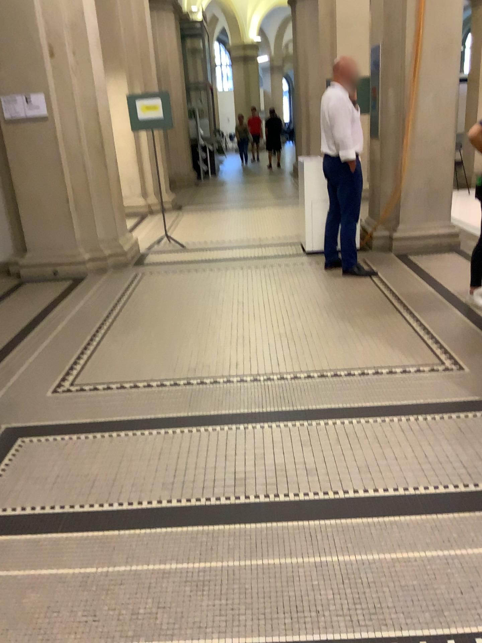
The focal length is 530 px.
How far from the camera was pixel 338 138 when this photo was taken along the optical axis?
469 cm

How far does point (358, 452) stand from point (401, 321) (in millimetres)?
1553

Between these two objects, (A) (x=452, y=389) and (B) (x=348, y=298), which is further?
(B) (x=348, y=298)

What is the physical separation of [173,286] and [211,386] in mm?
1917

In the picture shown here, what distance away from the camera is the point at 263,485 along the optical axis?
219cm

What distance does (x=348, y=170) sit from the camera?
4805mm

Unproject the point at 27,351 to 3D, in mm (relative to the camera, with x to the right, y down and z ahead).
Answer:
(-1458, 255, 3672)

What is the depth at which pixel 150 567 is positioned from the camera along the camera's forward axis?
1.83 metres

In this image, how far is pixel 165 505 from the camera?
212 cm

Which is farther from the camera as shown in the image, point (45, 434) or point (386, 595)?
point (45, 434)

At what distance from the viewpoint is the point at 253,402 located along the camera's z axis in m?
2.83

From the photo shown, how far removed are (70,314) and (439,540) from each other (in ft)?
10.9

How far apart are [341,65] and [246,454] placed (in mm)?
3709

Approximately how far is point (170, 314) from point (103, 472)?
75.8 inches

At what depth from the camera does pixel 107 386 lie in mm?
3096

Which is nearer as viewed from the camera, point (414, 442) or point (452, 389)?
point (414, 442)

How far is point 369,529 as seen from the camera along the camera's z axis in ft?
6.30

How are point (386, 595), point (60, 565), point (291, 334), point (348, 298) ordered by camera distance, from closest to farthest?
point (386, 595), point (60, 565), point (291, 334), point (348, 298)

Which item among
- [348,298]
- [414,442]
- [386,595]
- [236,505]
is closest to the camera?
[386,595]

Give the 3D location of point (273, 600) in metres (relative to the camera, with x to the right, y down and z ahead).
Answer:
(0.11, 0.89, 1.67)

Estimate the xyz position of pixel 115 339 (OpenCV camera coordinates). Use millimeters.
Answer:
(-874, 173, 3756)

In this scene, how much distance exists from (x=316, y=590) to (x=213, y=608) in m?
0.33

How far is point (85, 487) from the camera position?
7.39ft
